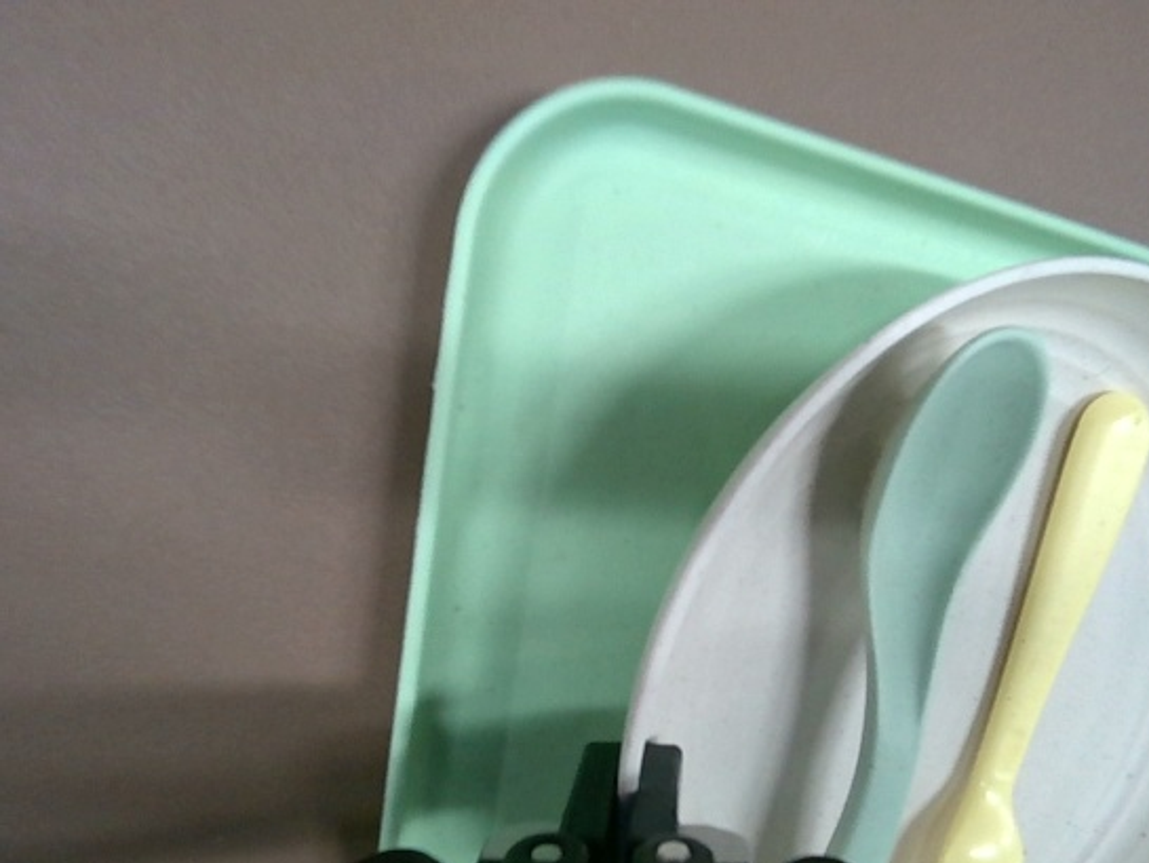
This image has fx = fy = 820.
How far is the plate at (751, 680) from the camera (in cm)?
18.6
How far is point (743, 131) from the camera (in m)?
0.157
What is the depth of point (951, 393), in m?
0.165
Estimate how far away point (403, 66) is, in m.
0.143
